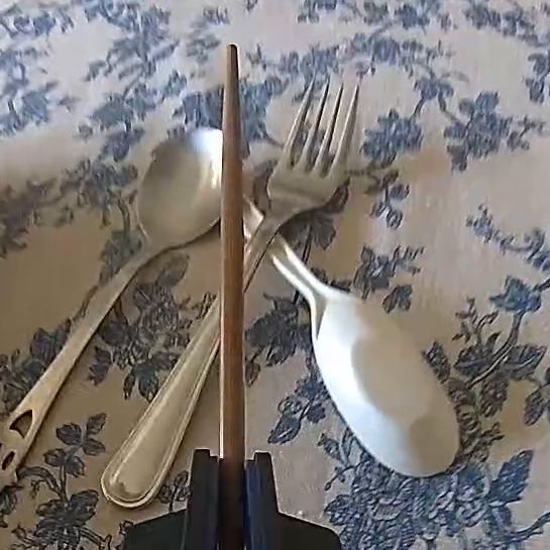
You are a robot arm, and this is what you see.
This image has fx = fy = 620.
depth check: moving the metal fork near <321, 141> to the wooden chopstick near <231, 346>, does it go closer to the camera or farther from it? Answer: closer
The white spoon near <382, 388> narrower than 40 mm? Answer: yes
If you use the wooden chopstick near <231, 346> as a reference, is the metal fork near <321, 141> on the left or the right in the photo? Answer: right
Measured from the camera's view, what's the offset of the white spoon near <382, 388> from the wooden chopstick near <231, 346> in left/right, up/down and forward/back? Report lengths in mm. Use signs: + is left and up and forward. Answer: (-44, -13, 29)
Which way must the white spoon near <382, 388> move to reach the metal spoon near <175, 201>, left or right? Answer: left
